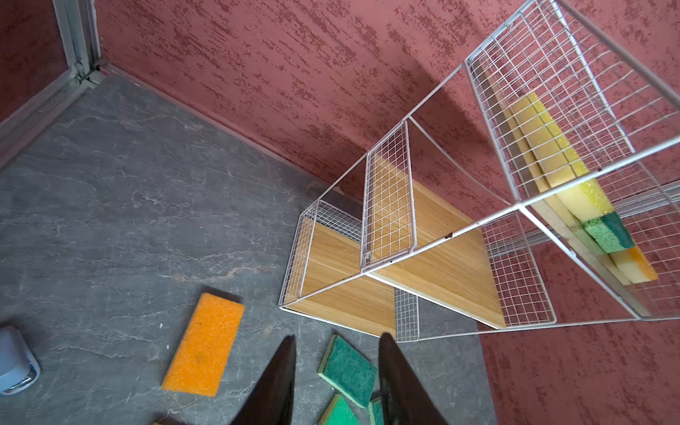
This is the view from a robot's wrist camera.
> After rotating the image a quarter turn to the right, would the orange sponge at (199, 362) sit below or above the green sponge at (345, 368)?
[A] below
[B] above
B
> If you rotated the image a half turn, which side of the orange sponge at (199, 362) would the green sponge at (345, 368) be on, left or right?
[A] left
[B] right
A
